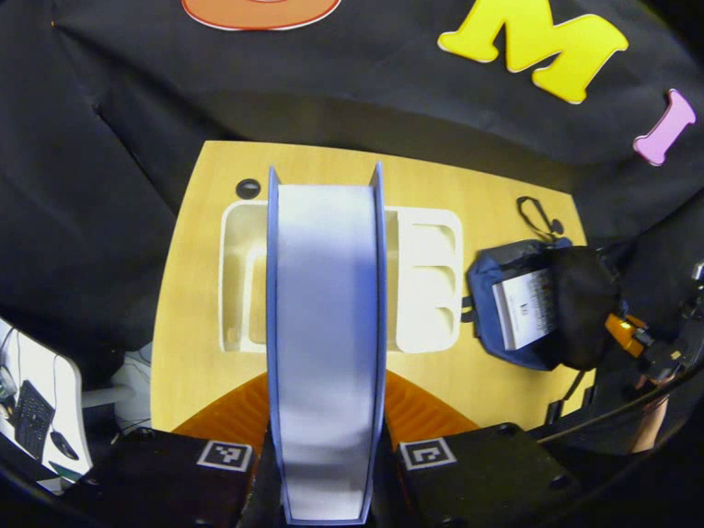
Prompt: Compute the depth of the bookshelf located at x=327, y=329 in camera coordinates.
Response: Somewhere near 10.1 centimetres.

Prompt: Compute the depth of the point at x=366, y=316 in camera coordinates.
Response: Somewhere near 10.4 centimetres.

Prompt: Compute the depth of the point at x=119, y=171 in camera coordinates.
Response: Somewhere near 55.2 centimetres.

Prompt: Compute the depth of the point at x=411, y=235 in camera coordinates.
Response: Somewhere near 39.1 centimetres.

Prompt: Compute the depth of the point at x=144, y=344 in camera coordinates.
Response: Somewhere near 101.3 centimetres.

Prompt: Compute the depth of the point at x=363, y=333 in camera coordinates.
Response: Somewhere near 10.3 centimetres.

